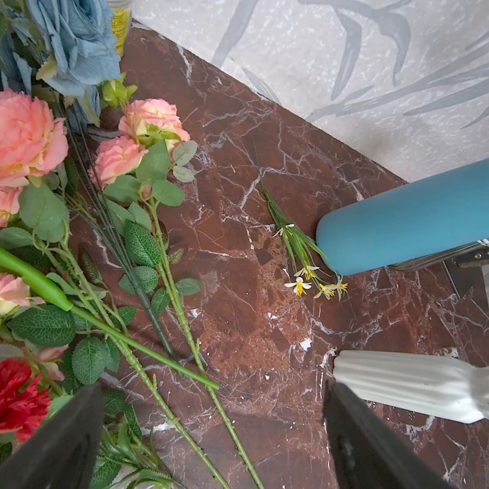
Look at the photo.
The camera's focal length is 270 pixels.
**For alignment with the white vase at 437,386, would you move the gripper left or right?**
right

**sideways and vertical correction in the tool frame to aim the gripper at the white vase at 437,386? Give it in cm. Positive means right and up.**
(23.1, -16.3)

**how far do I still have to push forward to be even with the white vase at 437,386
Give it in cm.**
12.7

